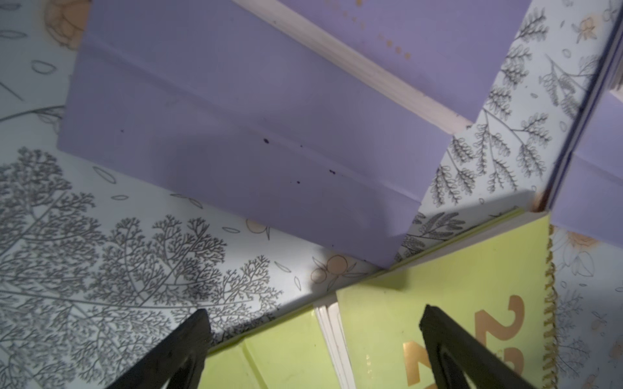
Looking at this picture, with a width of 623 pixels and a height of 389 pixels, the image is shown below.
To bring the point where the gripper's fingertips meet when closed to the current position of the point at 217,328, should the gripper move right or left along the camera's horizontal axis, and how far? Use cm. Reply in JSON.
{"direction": "left", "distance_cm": 5.0}

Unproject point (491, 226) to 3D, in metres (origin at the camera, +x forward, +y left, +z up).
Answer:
(0.128, -0.103, -0.018)

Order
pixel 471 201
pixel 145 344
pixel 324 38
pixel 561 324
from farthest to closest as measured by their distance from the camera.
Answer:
pixel 561 324
pixel 471 201
pixel 145 344
pixel 324 38

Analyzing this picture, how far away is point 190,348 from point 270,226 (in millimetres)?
53

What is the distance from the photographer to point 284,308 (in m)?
0.117

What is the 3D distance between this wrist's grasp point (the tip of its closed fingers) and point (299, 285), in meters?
0.023

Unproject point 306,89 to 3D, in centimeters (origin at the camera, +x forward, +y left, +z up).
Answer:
(9.2, 0.4, 4.1)

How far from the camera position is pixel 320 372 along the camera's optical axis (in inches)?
4.85

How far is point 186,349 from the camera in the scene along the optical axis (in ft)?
0.265

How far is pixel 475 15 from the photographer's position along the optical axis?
0.312 ft

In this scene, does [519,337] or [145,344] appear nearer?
[145,344]

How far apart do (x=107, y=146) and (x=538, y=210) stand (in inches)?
9.11

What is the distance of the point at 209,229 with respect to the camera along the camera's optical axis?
10.1 cm

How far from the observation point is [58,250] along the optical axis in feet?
0.301

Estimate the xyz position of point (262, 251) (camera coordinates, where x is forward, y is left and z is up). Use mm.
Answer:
(108, 26, -27)

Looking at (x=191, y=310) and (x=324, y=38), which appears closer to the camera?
(x=324, y=38)

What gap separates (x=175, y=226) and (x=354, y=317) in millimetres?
94

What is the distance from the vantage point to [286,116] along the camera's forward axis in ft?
0.310

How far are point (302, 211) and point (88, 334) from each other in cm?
11.2

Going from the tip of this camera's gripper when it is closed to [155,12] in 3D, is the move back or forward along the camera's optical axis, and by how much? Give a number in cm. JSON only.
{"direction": "back", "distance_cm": 1.7}

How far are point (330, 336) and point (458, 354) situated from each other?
62 mm

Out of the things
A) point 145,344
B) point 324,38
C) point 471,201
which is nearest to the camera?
point 324,38

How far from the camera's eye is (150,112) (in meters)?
0.086

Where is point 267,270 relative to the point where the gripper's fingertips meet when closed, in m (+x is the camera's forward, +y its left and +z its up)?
(0.016, 0.024, 0.014)

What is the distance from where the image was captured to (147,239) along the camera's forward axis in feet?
0.320

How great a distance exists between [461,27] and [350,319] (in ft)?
0.445

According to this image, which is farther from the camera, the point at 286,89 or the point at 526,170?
the point at 526,170
